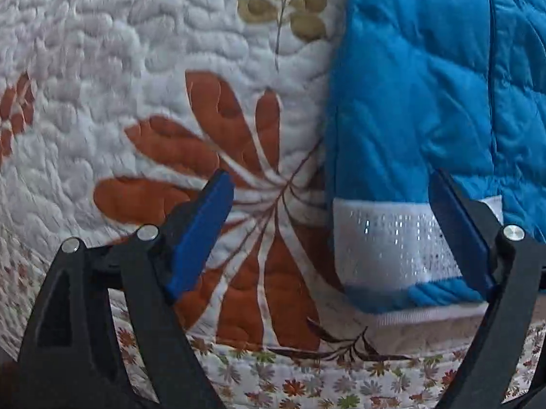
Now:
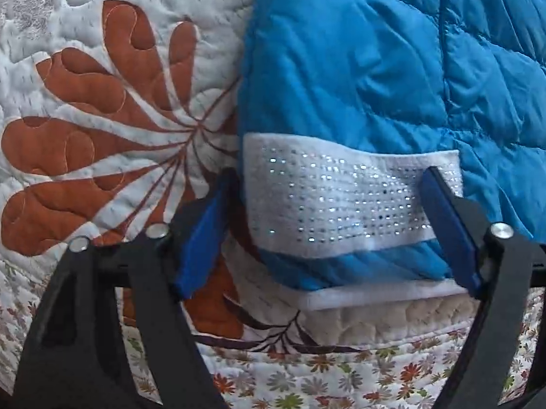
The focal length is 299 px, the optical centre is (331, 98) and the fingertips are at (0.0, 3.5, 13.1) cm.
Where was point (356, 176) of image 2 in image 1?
[419, 225]
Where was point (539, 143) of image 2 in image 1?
out of view
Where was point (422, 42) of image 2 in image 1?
[474, 103]
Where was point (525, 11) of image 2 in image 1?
out of view
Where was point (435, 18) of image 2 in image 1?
[485, 76]
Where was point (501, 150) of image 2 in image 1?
[538, 190]
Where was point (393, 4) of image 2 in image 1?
[449, 70]
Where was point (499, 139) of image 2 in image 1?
[537, 181]
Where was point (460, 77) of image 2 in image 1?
[506, 130]
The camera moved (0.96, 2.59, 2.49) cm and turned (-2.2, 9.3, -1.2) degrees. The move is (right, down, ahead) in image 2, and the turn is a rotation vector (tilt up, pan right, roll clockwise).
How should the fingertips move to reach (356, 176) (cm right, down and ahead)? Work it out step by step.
In image 1: (419, 225)
Lens distortion: too large to triangulate
Depth ~ 10.6 cm
Right of the camera = (x - centre x) * depth / focal length = (356 - 331) * 10.6 / 299 = 0.9 cm
Down from the camera = (y - centre y) * depth / focal length = (176 - 98) * 10.6 / 299 = 2.8 cm
Offset = (right, down, depth) - fingertips = (0.9, 2.8, 10.6) - (0.0, 3.5, 13.1) = (0.9, -0.7, -2.5) cm
Between the fingers? maybe
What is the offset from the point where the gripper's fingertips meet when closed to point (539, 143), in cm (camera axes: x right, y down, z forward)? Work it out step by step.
In image 1: out of view, so can't triangulate
Depth ~ 15.4 cm
Right of the camera ~ 13.2 cm
Down from the camera ~ 2.9 cm
Offset = (right, down, depth) - fingertips = (13.2, 2.9, 15.4) - (0.0, 3.5, 13.1) = (13.2, -0.6, 2.3) cm
Between the fingers? no
